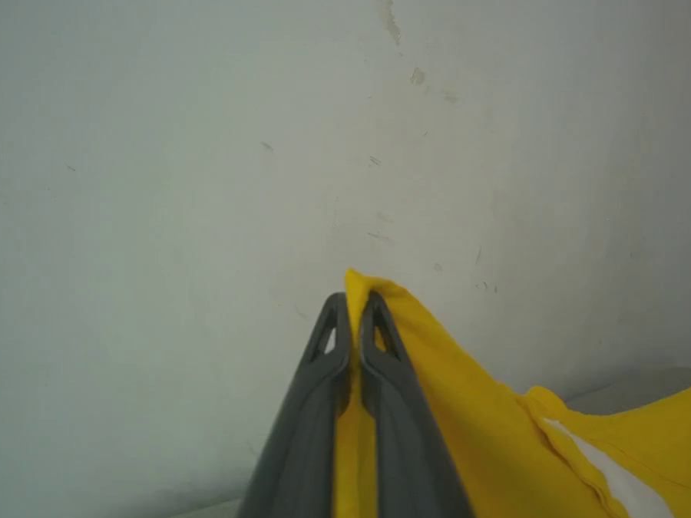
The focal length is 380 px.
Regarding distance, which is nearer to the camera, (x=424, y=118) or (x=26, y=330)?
(x=424, y=118)

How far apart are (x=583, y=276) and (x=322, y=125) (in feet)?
1.453

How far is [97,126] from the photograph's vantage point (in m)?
0.381

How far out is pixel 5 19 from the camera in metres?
0.340

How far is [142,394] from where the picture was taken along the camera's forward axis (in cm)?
54.1

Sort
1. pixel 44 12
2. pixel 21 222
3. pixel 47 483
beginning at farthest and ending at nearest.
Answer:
1. pixel 47 483
2. pixel 21 222
3. pixel 44 12

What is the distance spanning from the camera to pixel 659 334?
639 mm

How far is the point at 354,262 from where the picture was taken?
490 millimetres

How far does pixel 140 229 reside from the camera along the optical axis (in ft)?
1.428

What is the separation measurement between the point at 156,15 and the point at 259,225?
228 millimetres

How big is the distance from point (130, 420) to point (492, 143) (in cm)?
61.9

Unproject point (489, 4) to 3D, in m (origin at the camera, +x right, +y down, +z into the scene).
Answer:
(0.153, -0.272, 0.385)

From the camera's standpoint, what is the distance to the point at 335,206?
17.96 inches

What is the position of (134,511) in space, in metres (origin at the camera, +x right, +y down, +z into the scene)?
(-0.305, 0.366, 0.565)

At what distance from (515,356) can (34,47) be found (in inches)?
28.20

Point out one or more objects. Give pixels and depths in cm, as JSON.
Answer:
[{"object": "scuffed white wall", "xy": [108, 134], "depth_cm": 38.6}]

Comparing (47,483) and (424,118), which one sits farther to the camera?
(47,483)

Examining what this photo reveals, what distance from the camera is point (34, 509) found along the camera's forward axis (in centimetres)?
49.7
